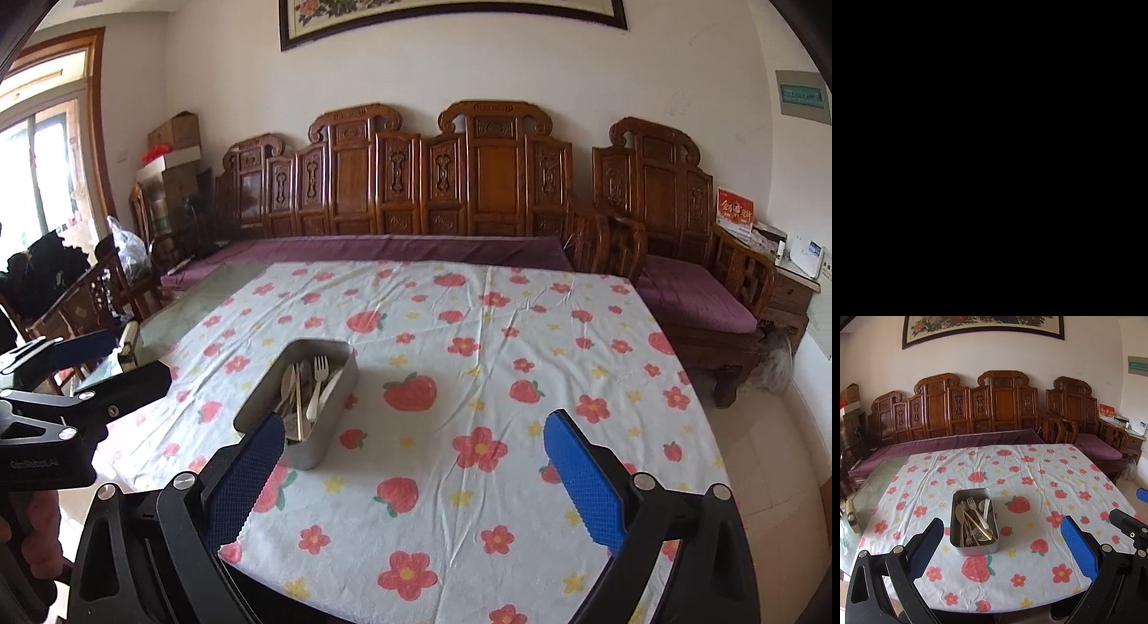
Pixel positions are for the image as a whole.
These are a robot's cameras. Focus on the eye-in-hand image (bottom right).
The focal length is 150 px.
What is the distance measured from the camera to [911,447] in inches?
49.69

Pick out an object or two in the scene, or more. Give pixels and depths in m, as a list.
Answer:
- strawberry tablecloth [1026, 482]: 0.578 m
- fork [972, 505]: 0.473 m
- metal tray [974, 547]: 0.301 m
- pale spoon [959, 515]: 0.427 m
- white spoon [987, 510]: 0.426 m

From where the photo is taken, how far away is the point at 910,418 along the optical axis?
1361mm

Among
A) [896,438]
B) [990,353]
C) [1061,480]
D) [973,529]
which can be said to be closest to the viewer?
[973,529]

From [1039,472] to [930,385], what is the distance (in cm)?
141.3

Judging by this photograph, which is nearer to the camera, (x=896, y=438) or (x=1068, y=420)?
(x=1068, y=420)

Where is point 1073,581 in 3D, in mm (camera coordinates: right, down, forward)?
(191, 270, 238)

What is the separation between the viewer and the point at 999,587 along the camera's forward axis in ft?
0.833

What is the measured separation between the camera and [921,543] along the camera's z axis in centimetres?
7.7

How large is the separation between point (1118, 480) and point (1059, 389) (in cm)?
128.1

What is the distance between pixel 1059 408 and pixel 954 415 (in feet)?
3.681

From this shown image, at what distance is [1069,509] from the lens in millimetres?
437

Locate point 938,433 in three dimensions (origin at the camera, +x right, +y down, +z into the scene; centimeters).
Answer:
(-58.5, -39.5, 143.6)

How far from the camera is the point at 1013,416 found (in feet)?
4.625

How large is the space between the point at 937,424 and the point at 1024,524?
1.376m

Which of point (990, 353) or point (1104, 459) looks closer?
point (1104, 459)

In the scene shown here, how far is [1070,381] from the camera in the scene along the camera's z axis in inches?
49.13

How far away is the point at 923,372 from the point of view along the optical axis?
1.191 m
